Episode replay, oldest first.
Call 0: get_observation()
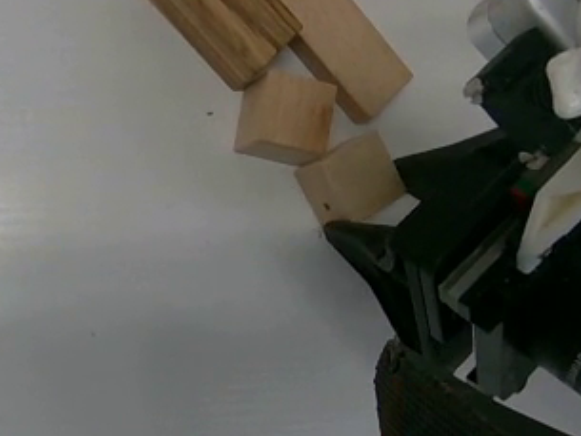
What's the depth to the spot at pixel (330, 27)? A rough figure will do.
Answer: 33 centimetres
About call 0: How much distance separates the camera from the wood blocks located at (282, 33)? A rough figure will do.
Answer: 31 centimetres
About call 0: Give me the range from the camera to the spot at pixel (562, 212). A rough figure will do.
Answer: 19 centimetres
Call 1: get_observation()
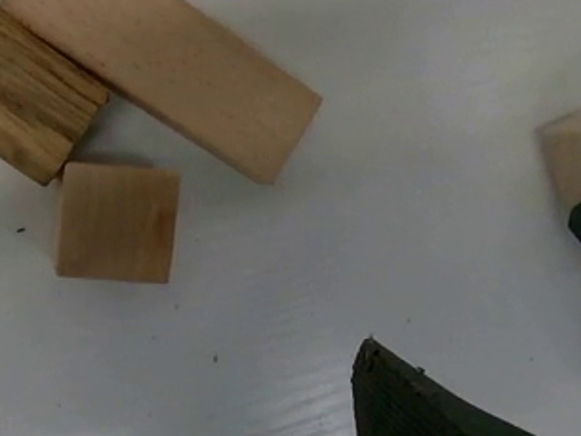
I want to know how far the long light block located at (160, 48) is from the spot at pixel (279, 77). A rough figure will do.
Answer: 3 centimetres
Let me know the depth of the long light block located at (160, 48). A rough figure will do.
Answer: 21 centimetres
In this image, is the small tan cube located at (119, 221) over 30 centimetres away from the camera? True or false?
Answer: false
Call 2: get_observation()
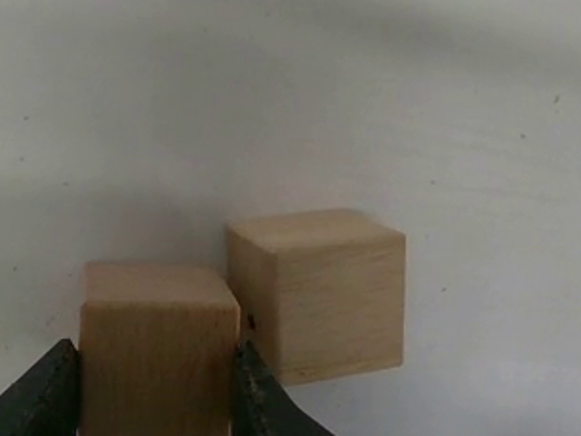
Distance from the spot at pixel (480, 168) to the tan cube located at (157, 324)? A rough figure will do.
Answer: 10 centimetres
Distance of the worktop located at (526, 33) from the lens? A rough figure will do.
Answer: 20 centimetres
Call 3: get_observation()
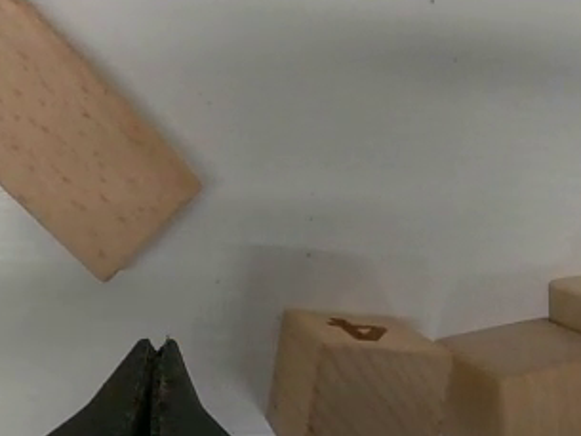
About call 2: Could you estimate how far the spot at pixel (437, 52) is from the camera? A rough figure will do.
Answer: 19 centimetres
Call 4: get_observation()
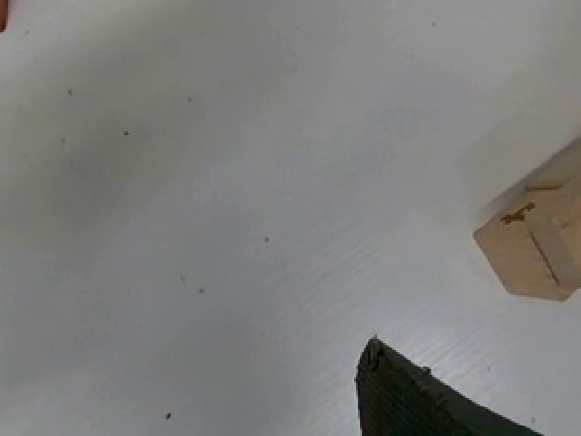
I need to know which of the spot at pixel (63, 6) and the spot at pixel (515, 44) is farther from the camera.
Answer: the spot at pixel (515, 44)
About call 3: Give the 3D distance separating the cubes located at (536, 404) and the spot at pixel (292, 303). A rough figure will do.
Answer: 6 centimetres
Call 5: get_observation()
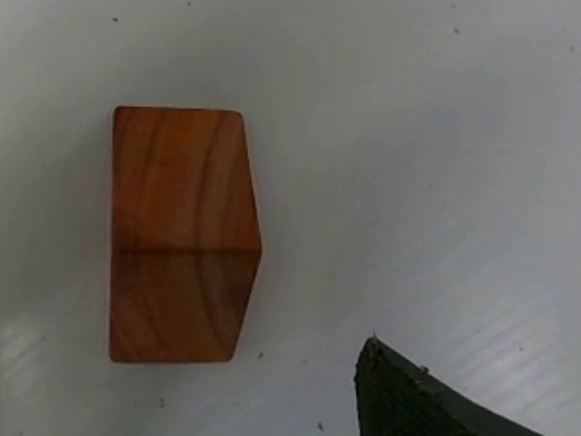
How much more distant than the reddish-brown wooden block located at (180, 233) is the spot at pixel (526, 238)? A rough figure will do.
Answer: 5 centimetres
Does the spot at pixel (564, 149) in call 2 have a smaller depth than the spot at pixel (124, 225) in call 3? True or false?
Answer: false
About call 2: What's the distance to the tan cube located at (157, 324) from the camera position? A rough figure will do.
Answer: 14 centimetres
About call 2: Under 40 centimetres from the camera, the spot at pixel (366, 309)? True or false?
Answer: true
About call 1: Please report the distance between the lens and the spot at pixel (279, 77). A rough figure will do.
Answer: 22 centimetres
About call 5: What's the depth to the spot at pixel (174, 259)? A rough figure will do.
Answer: 15 centimetres
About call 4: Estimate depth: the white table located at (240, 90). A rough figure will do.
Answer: 27 centimetres
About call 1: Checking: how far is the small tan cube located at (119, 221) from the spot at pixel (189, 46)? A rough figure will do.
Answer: 5 centimetres
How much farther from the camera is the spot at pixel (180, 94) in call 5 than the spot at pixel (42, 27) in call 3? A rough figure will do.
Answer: 3 centimetres
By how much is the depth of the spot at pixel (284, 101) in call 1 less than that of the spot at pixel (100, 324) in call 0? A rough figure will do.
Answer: 8 centimetres
